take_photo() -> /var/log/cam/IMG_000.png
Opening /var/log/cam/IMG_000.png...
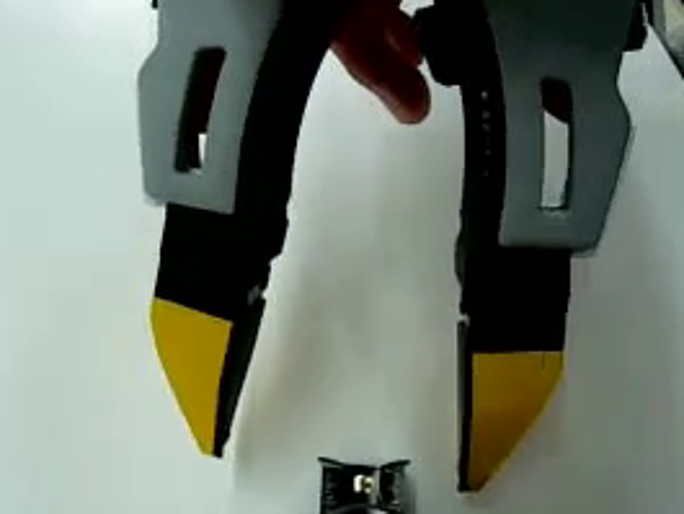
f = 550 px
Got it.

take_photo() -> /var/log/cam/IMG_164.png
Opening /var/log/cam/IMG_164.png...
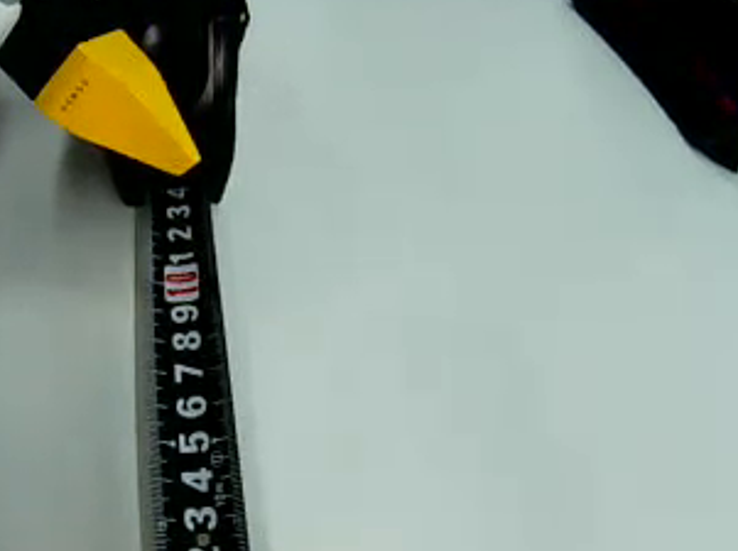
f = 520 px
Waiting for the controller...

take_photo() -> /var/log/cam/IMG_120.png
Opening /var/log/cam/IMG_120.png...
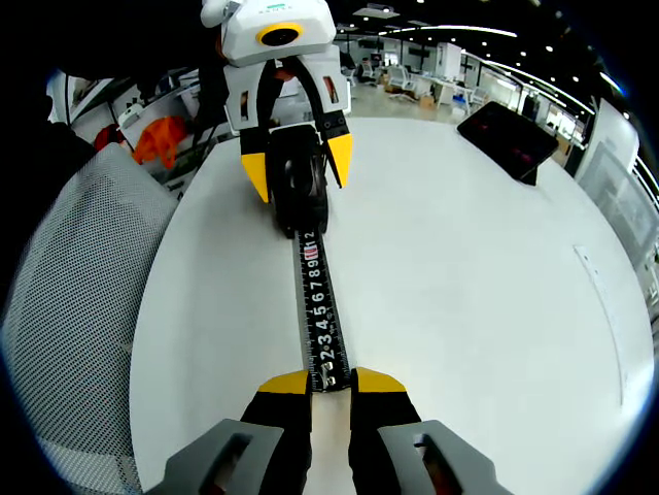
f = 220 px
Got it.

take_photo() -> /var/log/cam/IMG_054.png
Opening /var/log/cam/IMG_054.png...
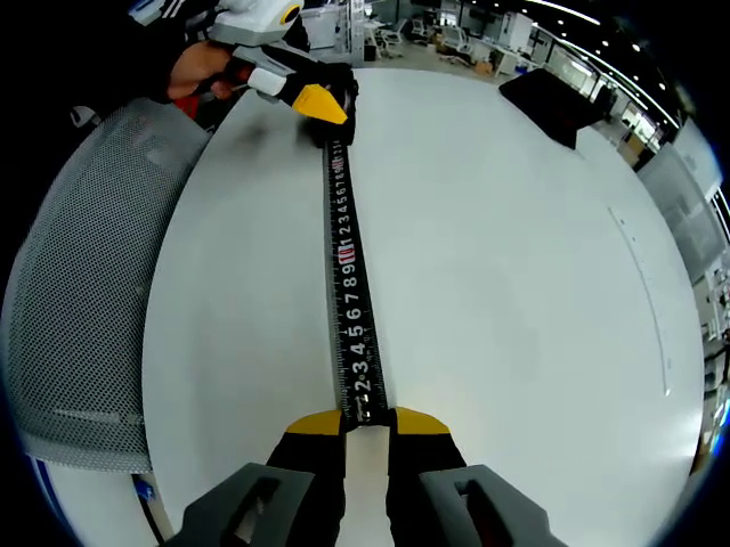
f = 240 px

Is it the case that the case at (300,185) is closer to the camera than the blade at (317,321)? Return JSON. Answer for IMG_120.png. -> {"value": false}
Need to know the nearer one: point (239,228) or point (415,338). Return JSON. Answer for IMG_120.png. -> {"value": "point (415,338)"}
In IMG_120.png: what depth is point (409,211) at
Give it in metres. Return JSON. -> {"value_m": 0.218}
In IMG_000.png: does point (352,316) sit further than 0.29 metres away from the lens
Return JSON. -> {"value": false}
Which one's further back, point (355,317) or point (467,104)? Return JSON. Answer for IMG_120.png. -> {"value": "point (467,104)"}
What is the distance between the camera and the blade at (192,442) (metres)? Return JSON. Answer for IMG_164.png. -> {"value_m": 0.115}
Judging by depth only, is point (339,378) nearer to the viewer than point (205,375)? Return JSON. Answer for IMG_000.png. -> {"value": false}
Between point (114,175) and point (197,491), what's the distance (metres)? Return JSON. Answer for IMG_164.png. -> {"value_m": 0.129}
